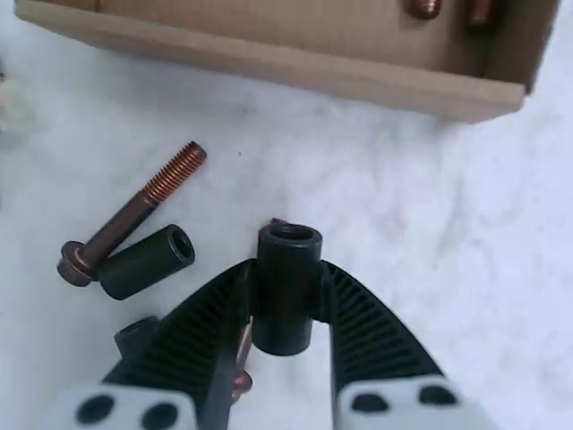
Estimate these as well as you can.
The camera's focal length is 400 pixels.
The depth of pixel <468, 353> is 16.0 cm.
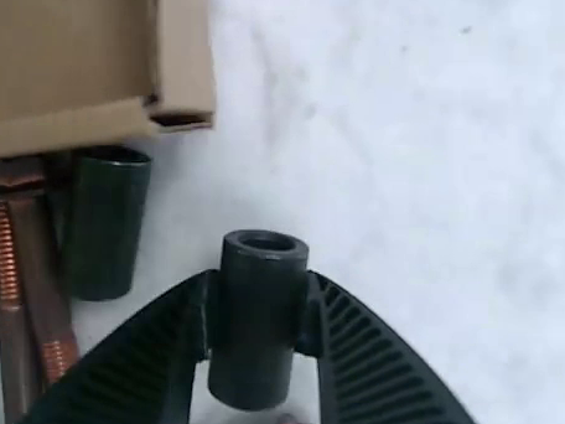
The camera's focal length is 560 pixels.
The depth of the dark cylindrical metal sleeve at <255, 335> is 11.9 cm.
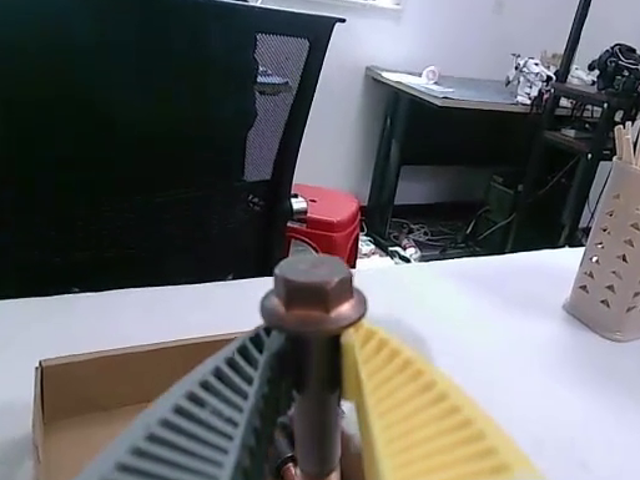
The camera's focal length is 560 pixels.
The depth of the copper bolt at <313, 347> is 11.3 cm.
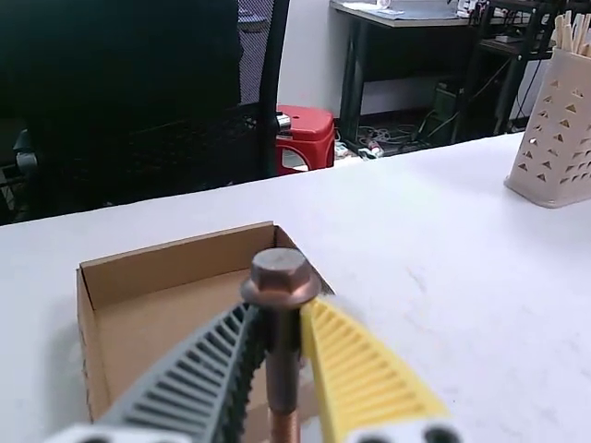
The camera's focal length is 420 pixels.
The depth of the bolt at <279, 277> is 10.7 cm.
